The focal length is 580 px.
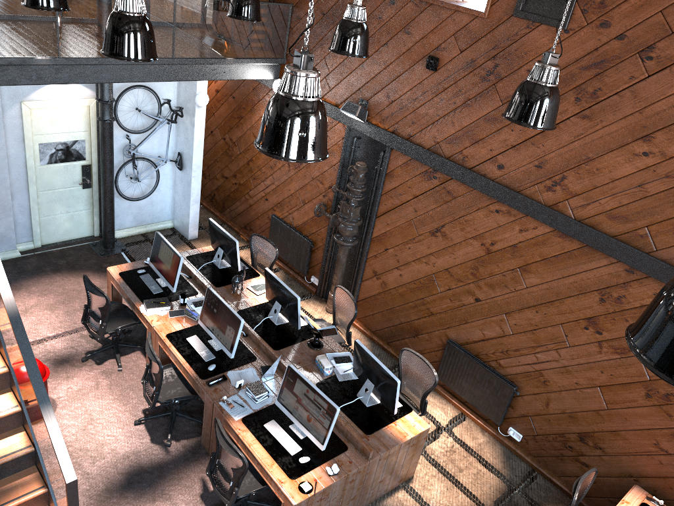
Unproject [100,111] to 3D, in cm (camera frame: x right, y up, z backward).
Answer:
(-328, 197, -809)

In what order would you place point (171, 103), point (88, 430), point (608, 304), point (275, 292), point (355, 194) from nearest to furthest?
point (608, 304) → point (88, 430) → point (275, 292) → point (355, 194) → point (171, 103)

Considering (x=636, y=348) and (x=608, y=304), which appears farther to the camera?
(x=608, y=304)

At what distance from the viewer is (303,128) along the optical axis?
3.25m

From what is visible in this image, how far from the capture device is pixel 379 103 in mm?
7330

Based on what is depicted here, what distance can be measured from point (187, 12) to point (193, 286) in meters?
3.39

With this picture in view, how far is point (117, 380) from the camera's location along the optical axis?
22.2 feet

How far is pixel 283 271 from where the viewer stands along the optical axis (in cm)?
954

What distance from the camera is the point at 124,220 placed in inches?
375

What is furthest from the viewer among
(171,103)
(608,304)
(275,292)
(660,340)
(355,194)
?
(171,103)

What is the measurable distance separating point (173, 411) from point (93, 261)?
3495 mm

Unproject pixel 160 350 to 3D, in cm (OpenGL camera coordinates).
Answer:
(-200, -110, -662)

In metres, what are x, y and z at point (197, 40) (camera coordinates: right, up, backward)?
(-1.78, 2.70, -7.43)

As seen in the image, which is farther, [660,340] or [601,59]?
[601,59]

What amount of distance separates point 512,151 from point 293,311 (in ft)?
9.76

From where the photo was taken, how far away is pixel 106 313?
658 cm

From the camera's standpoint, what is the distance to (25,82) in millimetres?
6424

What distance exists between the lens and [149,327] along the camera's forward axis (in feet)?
22.0

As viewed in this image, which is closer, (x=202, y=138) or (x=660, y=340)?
(x=660, y=340)

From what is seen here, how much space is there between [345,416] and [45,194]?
5743mm

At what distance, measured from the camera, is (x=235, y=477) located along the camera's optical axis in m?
5.08

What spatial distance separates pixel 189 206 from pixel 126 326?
3174 mm

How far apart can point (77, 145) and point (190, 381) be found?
4.47m
